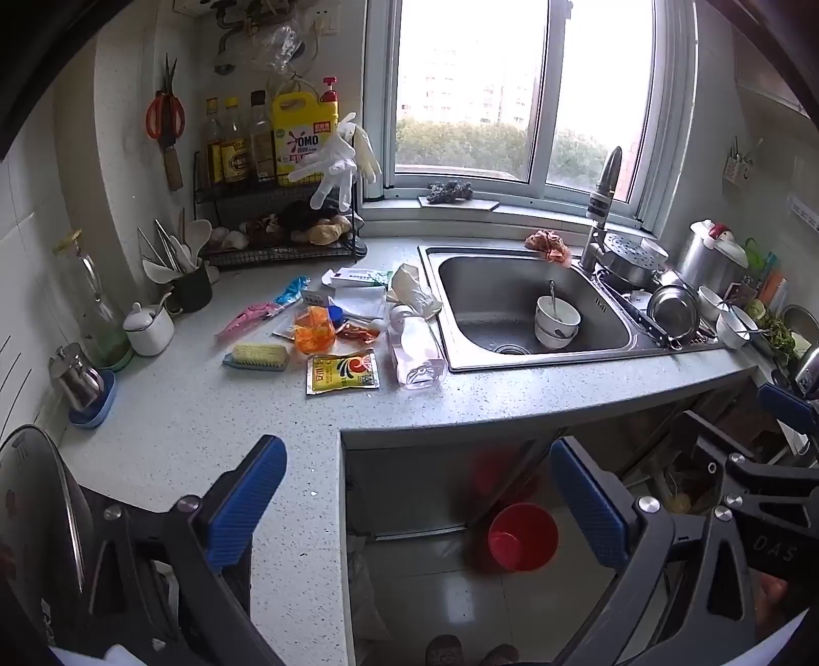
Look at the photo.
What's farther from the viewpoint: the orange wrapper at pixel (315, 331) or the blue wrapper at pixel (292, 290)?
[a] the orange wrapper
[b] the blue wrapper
[b] the blue wrapper
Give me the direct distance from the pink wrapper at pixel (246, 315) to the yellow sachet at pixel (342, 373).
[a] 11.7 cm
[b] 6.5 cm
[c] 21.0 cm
[c] 21.0 cm
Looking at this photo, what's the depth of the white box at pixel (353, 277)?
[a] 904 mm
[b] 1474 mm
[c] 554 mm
[c] 554 mm
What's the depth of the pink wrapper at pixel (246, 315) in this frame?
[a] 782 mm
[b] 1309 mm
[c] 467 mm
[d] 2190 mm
[c] 467 mm
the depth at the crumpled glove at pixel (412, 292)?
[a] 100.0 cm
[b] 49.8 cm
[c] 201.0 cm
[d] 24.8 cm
[b] 49.8 cm
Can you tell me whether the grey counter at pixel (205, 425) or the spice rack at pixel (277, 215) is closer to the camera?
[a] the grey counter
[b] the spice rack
[a] the grey counter
